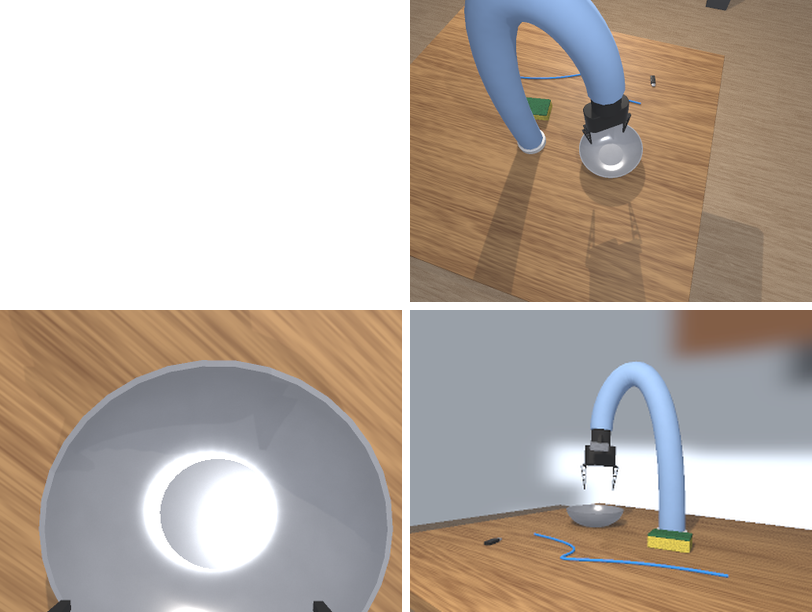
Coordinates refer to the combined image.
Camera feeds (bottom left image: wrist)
Prompt: How far forward is the bowl located at (214, 519), measured from the fingertips along where the gripper points?
Response: Around 0.115m

Prompt: How far laterally do the gripper fingers have to travel to be aligned with the bowl located at (214, 519)?
Response: Right: 0.007m

